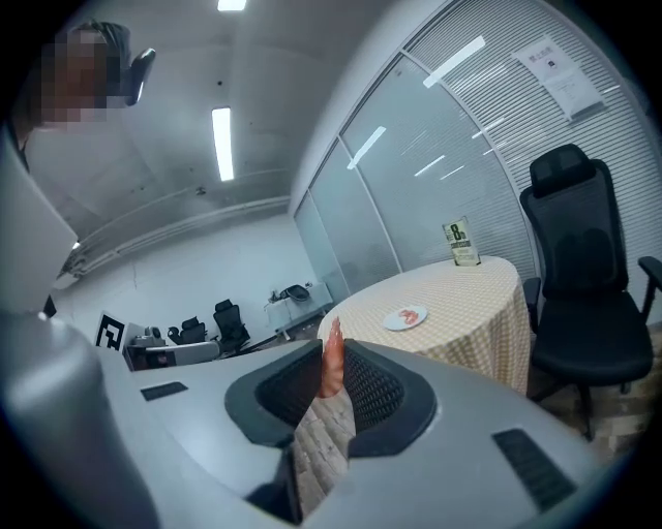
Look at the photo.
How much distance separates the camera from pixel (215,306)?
The camera depth at pixel (215,306) is 2.38 m.
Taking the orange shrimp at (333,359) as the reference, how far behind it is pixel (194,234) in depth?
The front-to-back separation from the orange shrimp at (333,359) back to pixel (194,234) is 2.52 m.
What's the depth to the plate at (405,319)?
The estimated depth of the plate at (405,319) from the camera is 0.48 m.
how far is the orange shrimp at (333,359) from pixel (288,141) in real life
Pixel (288,141) and the orange shrimp at (333,359) sit about 3.46 m from each other.
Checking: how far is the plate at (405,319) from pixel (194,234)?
The 3D distance between the plate at (405,319) and pixel (194,234) comes to 3.88 m.
